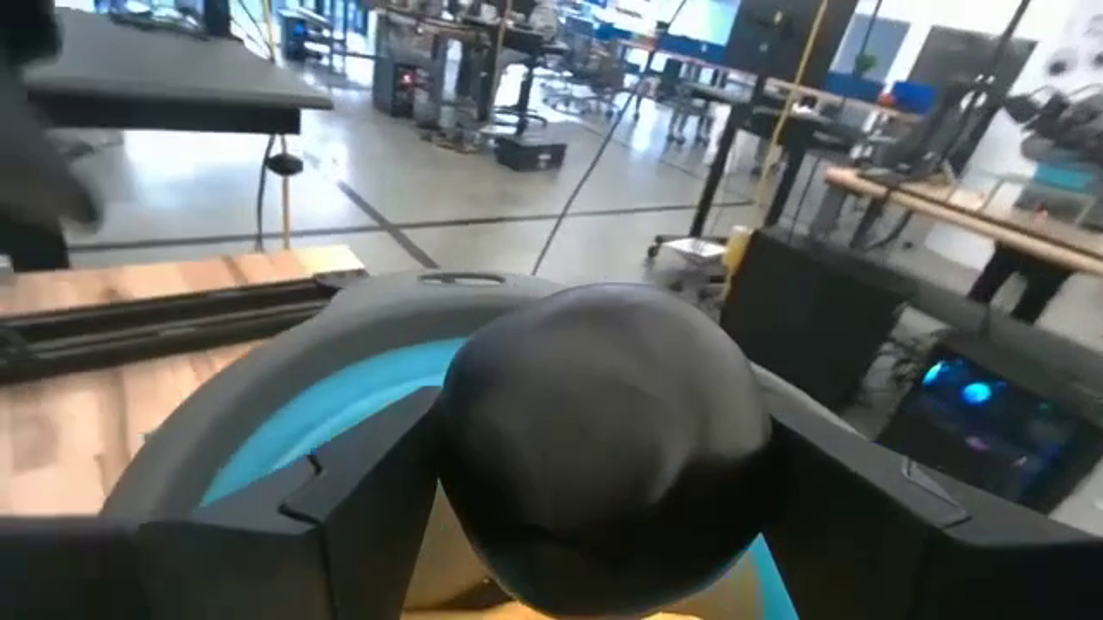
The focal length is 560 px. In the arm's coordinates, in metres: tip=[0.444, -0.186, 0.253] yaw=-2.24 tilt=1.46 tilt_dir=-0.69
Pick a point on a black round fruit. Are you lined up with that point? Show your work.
Black round fruit: pixel (600, 440)
Going straight down, the gripper lands at: (601, 409)
Gap right in the picture ~ -0.006 m
Gap up in the picture ~ -0.028 m
Picture right, in the arm's axes = (cos(yaw), sin(yaw)) = (cos(-2.24), sin(-2.24)) = (-0.620, -0.784)
Picture up, in the arm's axes = (-sin(yaw), cos(yaw)) = (0.784, -0.620)
Move = gap right * picture right + gap up * picture up = -0.006 * (-0.620, -0.784) + (-0.028) * (0.784, -0.620) = (-0.018, 0.022) m
Goal = tip + move = (0.444, -0.186) + (-0.018, 0.022) = (0.426, -0.164) m
Length of the move = sqrt((-0.018)**2 + 0.022**2) = 0.028 m
Lined up (within 0.02 m)? 0.028 >= 0.02, so no
